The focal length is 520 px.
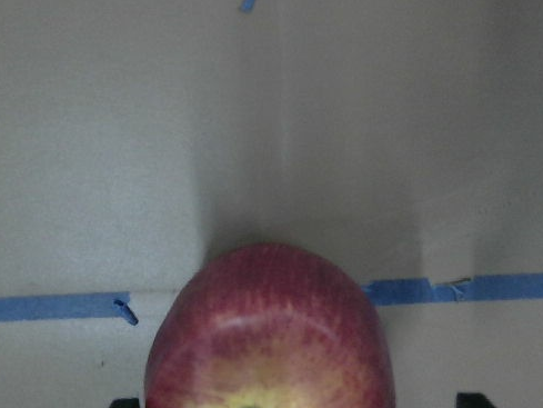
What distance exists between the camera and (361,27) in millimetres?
169

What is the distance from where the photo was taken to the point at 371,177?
0.590 ft

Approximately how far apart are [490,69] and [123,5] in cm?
12.1

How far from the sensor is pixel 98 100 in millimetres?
175

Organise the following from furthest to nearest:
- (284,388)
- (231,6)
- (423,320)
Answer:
(423,320) → (231,6) → (284,388)

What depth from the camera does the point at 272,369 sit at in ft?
0.42

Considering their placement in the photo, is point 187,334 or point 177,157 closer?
point 187,334

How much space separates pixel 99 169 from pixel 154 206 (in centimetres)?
2.3

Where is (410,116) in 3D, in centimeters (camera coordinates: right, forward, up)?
(4.6, 17.5, 2.9)

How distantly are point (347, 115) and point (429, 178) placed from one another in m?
0.04

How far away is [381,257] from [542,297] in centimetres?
6.1

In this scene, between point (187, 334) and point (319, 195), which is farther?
point (319, 195)

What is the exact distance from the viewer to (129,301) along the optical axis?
19.0 cm

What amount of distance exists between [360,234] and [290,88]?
0.06m

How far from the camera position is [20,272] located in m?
0.19

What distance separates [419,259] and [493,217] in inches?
1.15

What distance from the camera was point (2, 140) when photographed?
178 millimetres

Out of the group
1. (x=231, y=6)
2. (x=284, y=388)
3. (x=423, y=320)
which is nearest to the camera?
(x=284, y=388)

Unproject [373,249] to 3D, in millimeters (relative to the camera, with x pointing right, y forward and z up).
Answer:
(36, 185, -16)

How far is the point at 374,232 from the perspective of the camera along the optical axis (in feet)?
0.60

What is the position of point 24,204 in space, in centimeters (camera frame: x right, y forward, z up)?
(-8.8, 18.3, 0.0)

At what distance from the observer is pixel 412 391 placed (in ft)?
0.65

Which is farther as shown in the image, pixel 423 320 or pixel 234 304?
pixel 423 320
